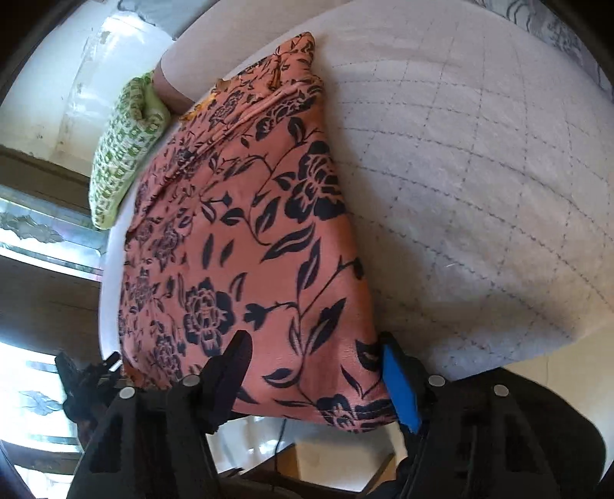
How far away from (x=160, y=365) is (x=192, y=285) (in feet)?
0.41

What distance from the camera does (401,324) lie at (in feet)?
0.36

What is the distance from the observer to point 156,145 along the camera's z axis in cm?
50.8

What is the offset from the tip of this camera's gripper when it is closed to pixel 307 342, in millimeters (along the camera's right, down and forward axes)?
(-2, 5, -4)

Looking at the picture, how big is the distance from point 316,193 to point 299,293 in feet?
0.21

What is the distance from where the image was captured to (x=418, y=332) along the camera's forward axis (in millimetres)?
103

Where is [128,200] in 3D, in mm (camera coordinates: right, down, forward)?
(-583, -214, 578)

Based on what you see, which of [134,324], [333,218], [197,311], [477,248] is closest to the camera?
[477,248]

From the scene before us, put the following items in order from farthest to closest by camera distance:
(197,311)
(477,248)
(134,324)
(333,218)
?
(134,324)
(197,311)
(333,218)
(477,248)

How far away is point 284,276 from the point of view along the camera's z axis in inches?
5.75

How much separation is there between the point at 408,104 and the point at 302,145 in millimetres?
87

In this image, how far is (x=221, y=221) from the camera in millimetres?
202

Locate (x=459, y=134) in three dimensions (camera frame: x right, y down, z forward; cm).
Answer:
(9.0, -8.0, 10.4)

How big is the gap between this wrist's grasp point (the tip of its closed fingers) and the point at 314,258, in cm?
4.2

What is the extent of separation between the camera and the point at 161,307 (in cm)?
24.5

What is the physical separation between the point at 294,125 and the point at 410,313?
0.560 ft

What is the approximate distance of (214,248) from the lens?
7.82 inches

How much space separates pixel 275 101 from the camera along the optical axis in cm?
20.3

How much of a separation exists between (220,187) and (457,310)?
0.745ft

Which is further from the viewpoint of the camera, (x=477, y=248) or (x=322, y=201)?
(x=322, y=201)

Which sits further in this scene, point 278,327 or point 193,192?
point 193,192

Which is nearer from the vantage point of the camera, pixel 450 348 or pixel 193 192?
pixel 450 348

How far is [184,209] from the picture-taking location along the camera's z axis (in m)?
0.26

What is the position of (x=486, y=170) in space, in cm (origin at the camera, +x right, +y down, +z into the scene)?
(9.6, -5.2, 9.3)

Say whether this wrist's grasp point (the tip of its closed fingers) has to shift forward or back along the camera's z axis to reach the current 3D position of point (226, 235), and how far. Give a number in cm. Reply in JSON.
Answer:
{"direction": "forward", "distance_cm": 6.4}

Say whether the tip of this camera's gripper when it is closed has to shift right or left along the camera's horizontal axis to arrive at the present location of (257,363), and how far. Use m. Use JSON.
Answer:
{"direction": "left", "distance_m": 0.034}

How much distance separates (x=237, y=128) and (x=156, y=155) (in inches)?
17.17
